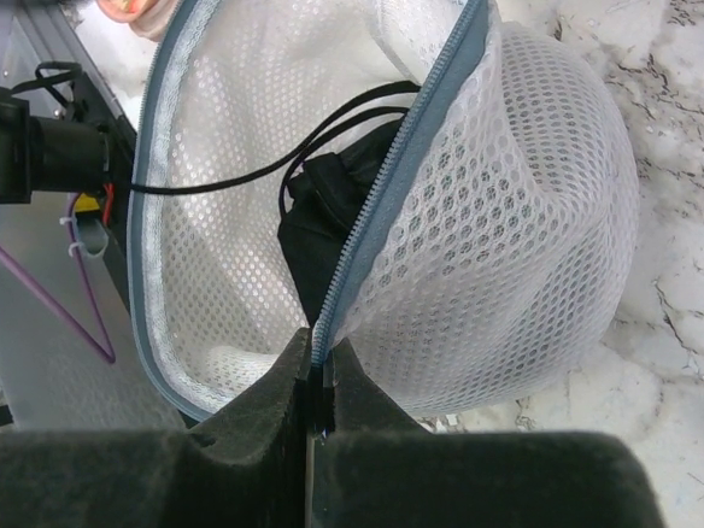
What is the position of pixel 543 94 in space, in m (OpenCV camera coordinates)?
(0.056, -0.049, 0.153)

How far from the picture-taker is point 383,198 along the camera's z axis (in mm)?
118

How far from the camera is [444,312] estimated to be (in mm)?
138

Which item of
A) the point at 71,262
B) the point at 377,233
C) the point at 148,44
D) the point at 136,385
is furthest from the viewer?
the point at 71,262

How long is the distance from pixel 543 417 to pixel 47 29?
615 millimetres

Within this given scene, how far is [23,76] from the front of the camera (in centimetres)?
60.8

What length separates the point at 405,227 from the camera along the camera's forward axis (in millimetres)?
123

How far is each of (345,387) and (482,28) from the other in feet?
0.28

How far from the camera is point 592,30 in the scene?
8.21 inches

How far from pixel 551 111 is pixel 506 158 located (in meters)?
0.04

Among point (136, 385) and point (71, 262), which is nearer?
point (136, 385)

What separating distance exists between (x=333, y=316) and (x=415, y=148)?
4.2cm

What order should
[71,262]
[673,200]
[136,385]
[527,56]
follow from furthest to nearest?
[71,262], [136,385], [673,200], [527,56]

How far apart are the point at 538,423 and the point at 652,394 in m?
0.05

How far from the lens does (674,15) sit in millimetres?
190

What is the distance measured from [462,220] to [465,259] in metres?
0.01

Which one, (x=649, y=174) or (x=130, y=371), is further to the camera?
(x=130, y=371)

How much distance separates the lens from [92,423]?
21.49 inches

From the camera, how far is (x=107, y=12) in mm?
392

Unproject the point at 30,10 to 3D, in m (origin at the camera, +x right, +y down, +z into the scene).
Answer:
(-0.364, -0.288, 0.586)

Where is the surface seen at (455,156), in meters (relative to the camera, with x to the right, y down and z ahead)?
(0.024, -0.025, 0.122)

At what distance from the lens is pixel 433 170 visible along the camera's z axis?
0.12 metres

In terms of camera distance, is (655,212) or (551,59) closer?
(551,59)
